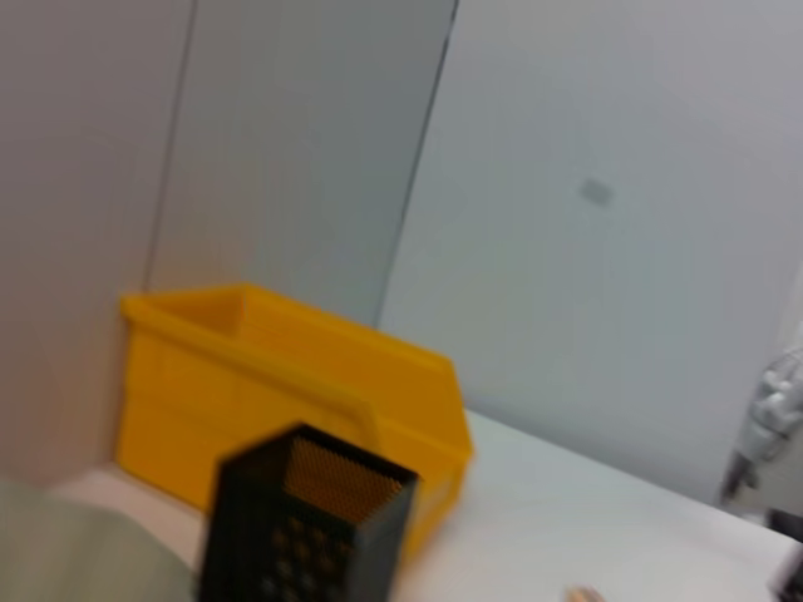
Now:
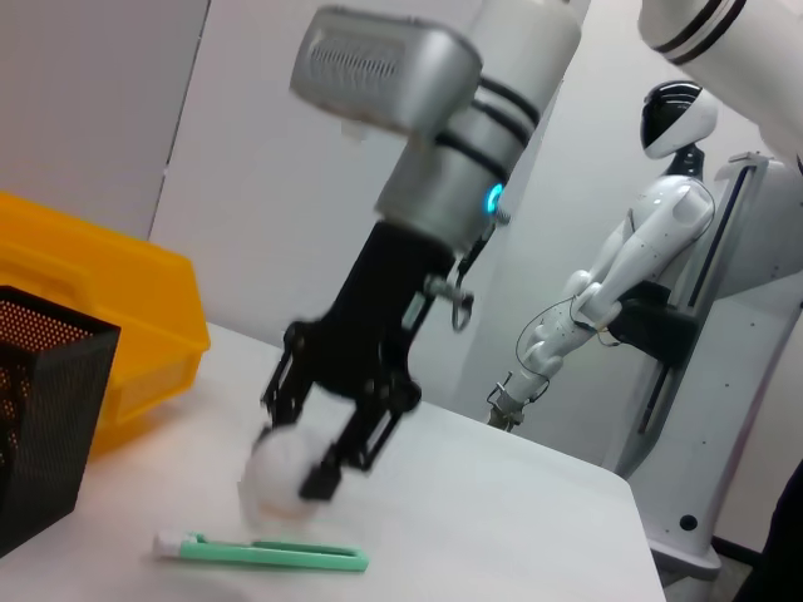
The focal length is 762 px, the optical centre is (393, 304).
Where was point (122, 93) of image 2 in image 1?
[367, 178]
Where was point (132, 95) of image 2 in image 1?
[375, 179]
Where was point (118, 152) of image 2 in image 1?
[361, 235]
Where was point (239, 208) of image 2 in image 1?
[474, 282]
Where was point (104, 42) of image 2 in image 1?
[355, 131]
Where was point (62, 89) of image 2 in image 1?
[318, 184]
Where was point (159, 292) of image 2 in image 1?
[425, 399]
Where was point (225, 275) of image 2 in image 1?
[459, 351]
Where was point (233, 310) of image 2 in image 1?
[468, 387]
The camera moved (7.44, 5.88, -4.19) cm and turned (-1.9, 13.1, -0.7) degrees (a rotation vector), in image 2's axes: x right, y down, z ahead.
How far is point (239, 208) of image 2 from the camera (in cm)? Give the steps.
Match in image 1: (474, 282)
Lens distortion: small
Corrected for the turn = (474, 282) rotated by (1.9, -13.1, 0.7) degrees = (299, 256)
Parallax in x = 299 - 239 = 60 px
Pixels from centre = 299 - 393 = -94 px
Depth = (focal length * move right - pixels from centre * move ahead) / parallax = (762 * 7.44 - (-94) * (-4.19)) / 60 = (5669.28 - 393.86) / 60 = 5275.42 / 60 = 87.9 cm
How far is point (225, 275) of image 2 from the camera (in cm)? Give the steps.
Match in image 1: (459, 351)
Lens distortion: small
Corrected for the turn = (459, 351) rotated by (1.9, -13.1, 0.7) degrees = (283, 326)
Parallax in x = 283 - 225 = 58 px
Pixels from centre = 283 - 393 = -110 px
Depth = (focal length * move right - pixels from centre * move ahead) / parallax = (762 * 7.44 - (-110) * (-4.19)) / 58 = (5669.28 - 460.9) / 58 = 5208.38 / 58 = 89.8 cm
